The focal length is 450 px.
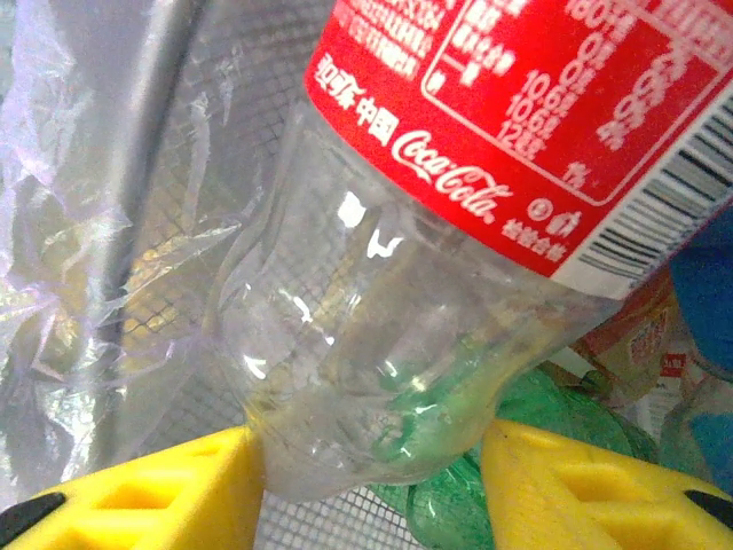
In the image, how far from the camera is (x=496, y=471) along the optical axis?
0.083 m

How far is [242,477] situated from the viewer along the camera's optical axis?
7.9 cm

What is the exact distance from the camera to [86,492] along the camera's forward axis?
64 millimetres

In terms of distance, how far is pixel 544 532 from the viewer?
62mm

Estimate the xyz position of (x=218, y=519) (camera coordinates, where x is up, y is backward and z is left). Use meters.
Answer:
(-0.037, -0.068, 0.023)

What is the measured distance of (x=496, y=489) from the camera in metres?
0.084

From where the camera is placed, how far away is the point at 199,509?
0.062 meters

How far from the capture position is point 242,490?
7.9 cm

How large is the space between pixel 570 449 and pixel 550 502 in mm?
17

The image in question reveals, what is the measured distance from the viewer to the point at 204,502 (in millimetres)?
63

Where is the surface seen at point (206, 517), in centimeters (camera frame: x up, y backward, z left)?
(-3.5, -6.4, 2.3)

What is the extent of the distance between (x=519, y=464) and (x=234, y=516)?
1.91 inches

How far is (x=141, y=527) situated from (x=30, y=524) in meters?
0.014

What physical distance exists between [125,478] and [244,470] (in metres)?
0.020

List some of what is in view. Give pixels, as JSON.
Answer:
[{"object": "clear plastic bottle", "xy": [458, 309]}, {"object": "green bottle", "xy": [550, 424]}, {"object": "liner", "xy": [69, 229]}]
